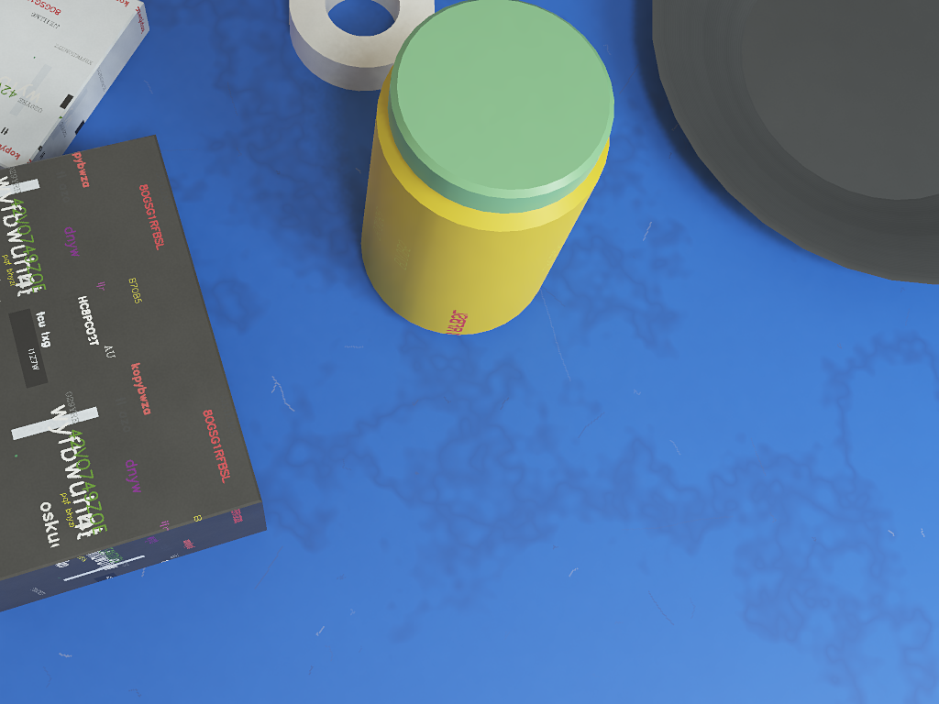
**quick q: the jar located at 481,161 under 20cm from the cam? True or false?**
False.

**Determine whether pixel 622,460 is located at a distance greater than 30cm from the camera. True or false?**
True.

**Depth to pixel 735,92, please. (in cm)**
52cm.

